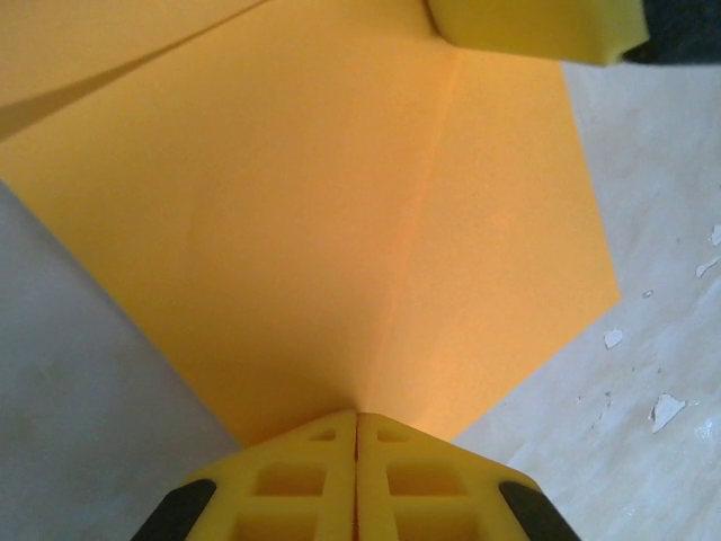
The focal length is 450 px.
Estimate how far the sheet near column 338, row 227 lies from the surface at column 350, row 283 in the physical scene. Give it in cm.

About 1.1 cm.

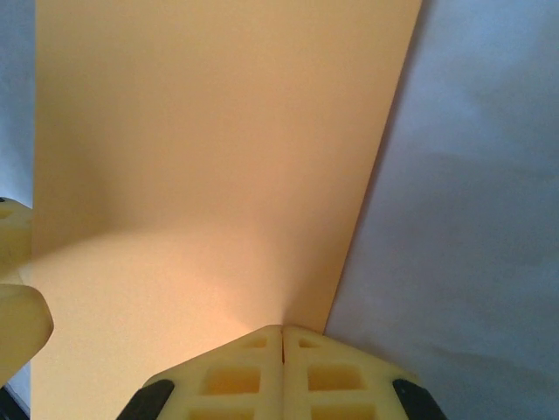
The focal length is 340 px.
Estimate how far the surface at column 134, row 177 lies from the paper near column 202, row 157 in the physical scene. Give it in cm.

About 3.0 cm.

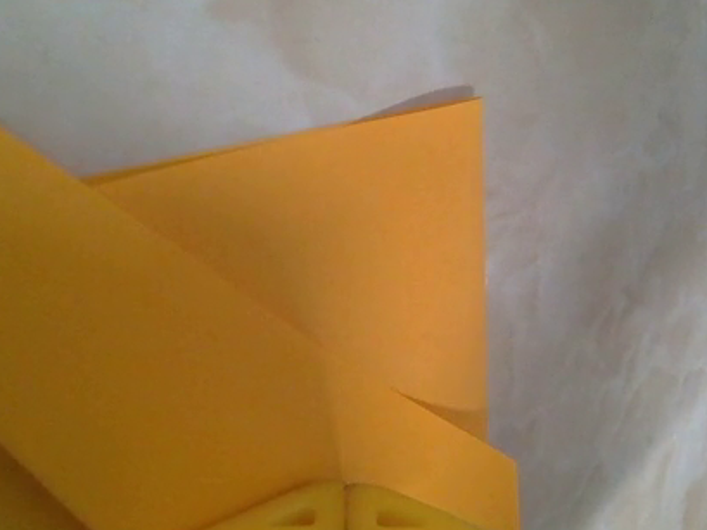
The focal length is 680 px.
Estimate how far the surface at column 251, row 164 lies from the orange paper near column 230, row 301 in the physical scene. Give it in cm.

About 1.5 cm.

